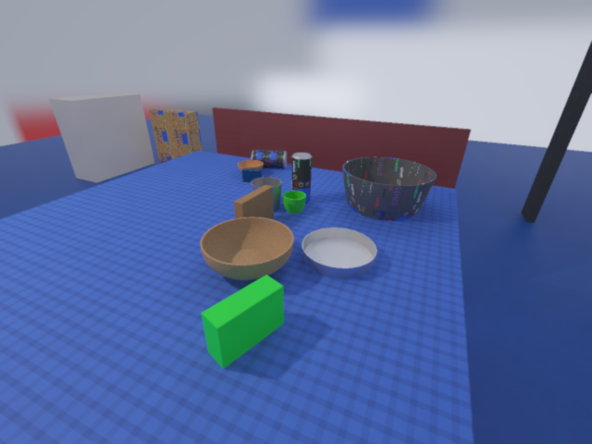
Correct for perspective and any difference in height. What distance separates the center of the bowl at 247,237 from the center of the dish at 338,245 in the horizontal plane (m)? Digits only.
0.178
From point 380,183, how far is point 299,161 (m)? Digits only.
0.214
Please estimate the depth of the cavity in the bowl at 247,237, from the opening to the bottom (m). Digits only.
0.055
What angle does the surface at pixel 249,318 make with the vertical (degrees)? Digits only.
0
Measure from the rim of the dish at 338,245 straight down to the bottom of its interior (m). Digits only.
0.022
